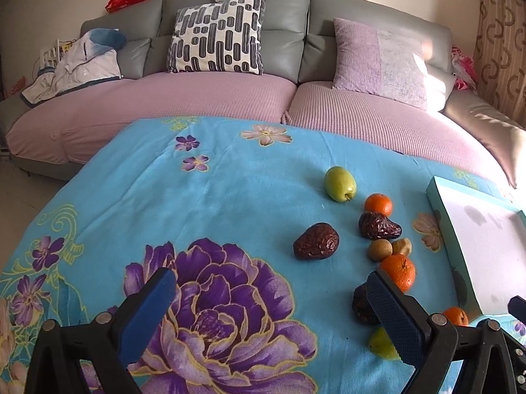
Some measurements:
the wrinkled date at column 318, row 243 camera depth: 20.3 centimeters.
the patterned cushion at column 214, row 36 z distance from camera: 67.7 centimeters.
estimated width of the wrinkled date at column 318, row 243: 4.2 centimeters.
